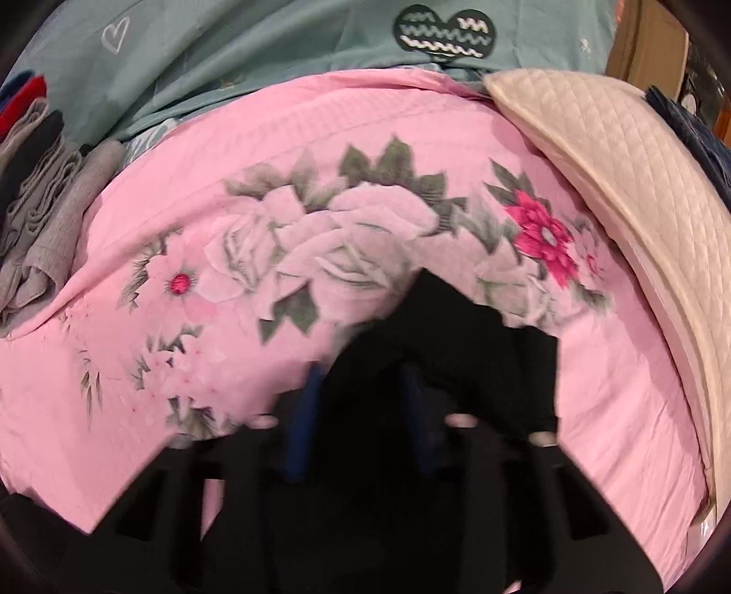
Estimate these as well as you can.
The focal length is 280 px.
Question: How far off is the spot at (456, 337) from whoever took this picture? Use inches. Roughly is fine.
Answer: Approx. 5 inches.

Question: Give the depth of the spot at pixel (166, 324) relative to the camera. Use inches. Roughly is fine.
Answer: Approx. 6 inches.

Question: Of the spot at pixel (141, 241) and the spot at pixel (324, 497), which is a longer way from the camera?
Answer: The spot at pixel (141, 241).

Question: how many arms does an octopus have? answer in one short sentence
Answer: an octopus has eight arms.

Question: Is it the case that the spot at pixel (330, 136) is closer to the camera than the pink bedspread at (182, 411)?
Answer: No.

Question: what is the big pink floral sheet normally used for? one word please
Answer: bedding

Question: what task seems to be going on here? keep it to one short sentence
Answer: it looks like clothes are being folded and stacked on a bed.

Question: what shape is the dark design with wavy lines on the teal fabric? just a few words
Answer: a heart shape

